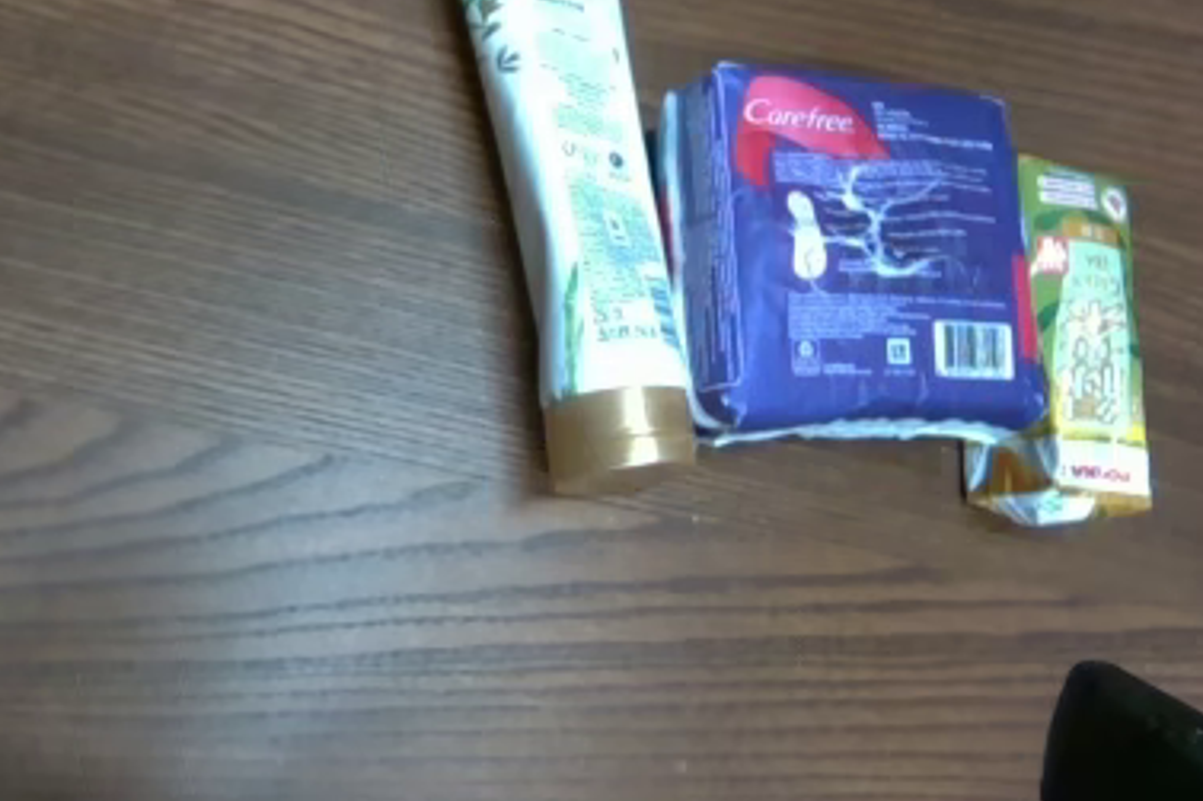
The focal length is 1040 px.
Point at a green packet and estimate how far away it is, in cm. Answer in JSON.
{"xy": [1061, 473], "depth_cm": 37.0}
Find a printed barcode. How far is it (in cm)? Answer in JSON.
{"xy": [974, 346], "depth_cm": 35.0}
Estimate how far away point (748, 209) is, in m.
0.340
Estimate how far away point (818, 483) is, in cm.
38.5
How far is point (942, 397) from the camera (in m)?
0.345
